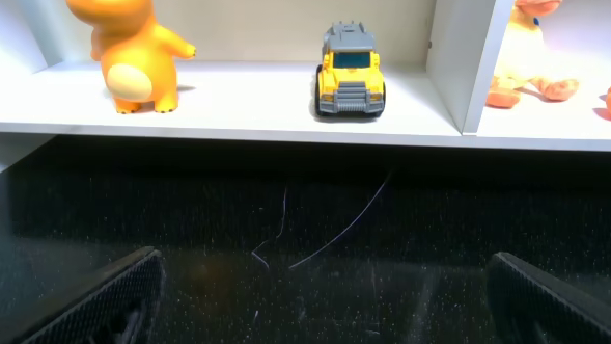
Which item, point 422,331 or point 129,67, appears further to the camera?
point 129,67

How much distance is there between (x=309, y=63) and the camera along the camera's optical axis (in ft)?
1.483

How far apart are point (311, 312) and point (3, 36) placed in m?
0.488

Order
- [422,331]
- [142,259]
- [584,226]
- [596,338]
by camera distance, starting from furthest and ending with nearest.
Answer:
1. [584,226]
2. [422,331]
3. [142,259]
4. [596,338]

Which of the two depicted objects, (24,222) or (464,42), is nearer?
(464,42)

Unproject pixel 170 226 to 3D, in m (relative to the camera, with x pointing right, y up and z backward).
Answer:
(-0.137, -0.055, -0.340)

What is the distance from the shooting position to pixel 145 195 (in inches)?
15.02

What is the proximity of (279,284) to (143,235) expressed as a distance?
15.0cm

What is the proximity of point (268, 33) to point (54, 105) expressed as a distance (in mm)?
262

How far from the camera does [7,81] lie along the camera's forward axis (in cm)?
41.9

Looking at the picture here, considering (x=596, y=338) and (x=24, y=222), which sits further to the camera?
(x=24, y=222)

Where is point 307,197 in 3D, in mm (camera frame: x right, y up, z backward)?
(2, -29, -375)

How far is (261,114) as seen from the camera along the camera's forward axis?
323 mm

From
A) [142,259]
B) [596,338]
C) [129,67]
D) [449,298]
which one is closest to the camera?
[596,338]

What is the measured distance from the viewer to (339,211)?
0.355 meters

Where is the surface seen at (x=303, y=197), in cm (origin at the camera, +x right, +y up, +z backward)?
(-0.2, -2.9, -37.5)

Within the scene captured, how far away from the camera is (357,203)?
1.204 feet

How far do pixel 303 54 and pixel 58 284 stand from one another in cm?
37.2

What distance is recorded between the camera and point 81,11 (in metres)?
0.256

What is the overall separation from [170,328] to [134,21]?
24.7 cm

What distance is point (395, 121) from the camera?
308 mm

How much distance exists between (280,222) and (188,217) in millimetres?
98

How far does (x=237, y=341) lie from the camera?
238mm
